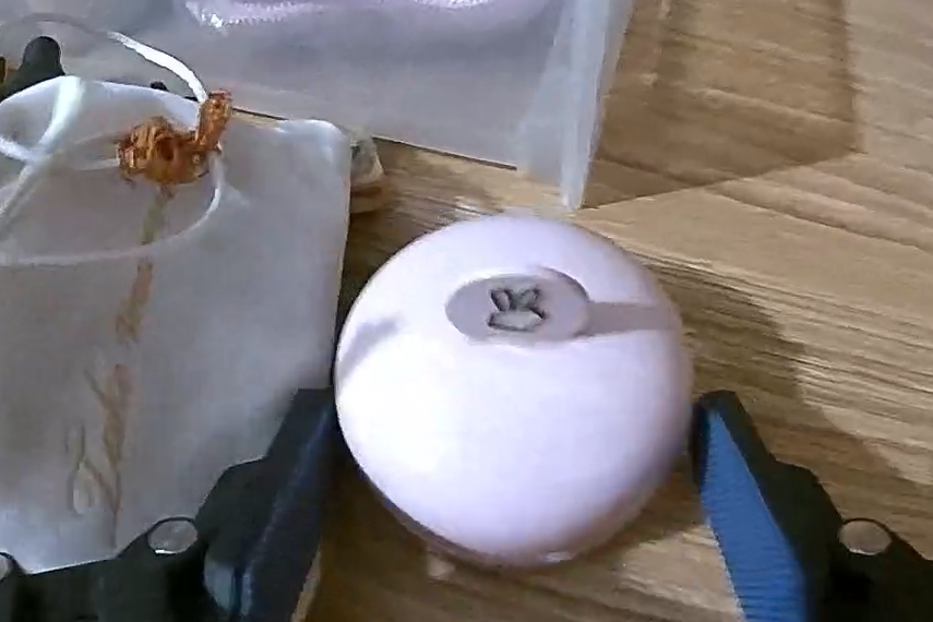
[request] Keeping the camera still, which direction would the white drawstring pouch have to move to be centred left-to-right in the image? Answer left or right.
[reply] Right
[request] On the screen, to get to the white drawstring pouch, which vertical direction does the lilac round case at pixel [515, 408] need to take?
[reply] Up
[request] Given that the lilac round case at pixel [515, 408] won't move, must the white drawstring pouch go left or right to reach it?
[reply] Right
